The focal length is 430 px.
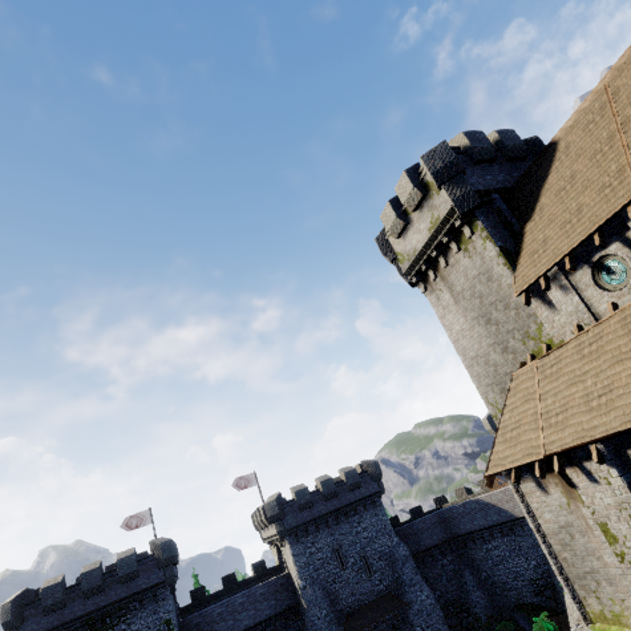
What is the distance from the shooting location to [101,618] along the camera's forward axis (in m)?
31.3

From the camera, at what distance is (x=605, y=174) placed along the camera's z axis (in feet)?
48.5

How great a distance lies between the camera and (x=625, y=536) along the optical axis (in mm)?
12843

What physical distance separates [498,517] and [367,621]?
14735 mm

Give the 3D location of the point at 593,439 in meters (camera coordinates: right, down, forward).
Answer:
(8.43, 3.76, 12.69)

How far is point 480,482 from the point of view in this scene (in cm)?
4384

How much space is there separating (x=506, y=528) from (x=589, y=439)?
31.3 m

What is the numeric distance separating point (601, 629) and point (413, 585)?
26.4 m

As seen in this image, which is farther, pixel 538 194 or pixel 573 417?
pixel 538 194

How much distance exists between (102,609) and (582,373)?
36.2m

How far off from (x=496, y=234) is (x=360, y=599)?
108ft

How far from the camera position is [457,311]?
72.9ft

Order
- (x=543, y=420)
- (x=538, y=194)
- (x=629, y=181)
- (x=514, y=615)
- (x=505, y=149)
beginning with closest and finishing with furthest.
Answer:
(x=629, y=181), (x=543, y=420), (x=538, y=194), (x=505, y=149), (x=514, y=615)

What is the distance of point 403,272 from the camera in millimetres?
24864

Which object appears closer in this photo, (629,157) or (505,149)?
(629,157)

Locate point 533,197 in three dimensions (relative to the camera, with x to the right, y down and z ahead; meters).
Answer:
(9.80, -5.28, 19.08)

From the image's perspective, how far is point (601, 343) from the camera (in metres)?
13.6

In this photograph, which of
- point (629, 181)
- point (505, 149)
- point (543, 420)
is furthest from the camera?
point (505, 149)

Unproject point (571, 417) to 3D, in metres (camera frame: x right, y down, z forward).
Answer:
(8.45, 3.38, 13.79)

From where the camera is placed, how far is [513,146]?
71.5ft

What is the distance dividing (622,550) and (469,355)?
10549mm

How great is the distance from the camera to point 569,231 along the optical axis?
1574 centimetres
